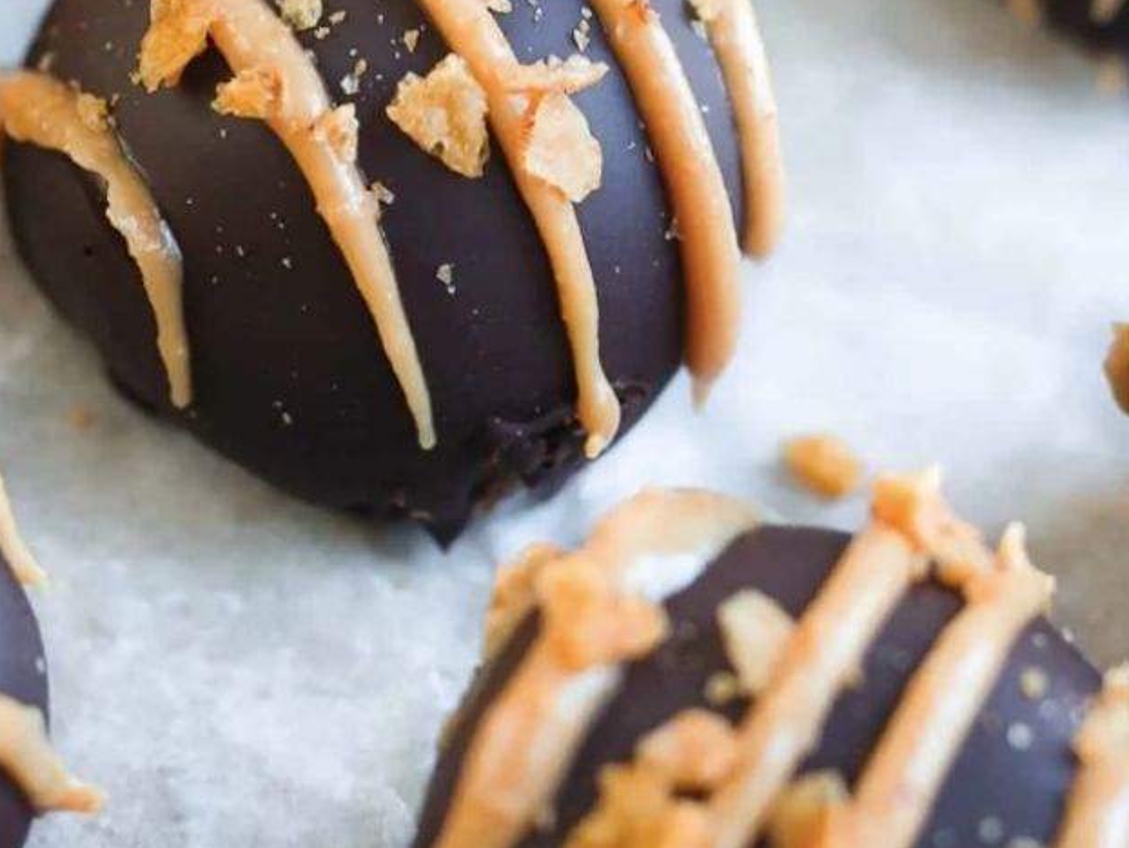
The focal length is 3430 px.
Q1. how far the chocolate truffle near column 396, row 131 from the golden crumb flake near column 445, row 115
[inches] Format: JSON
A1. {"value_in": 0.1}

Q2. Checking: how far is the chocolate truffle near column 396, row 131 from my camera right now (inches)? Format: JSON
A2. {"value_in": 6.1}

Q3. Looking at this photo, what's the depth of the golden crumb flake near column 445, row 115 (inches)? Format: JSON
A3. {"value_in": 6.1}

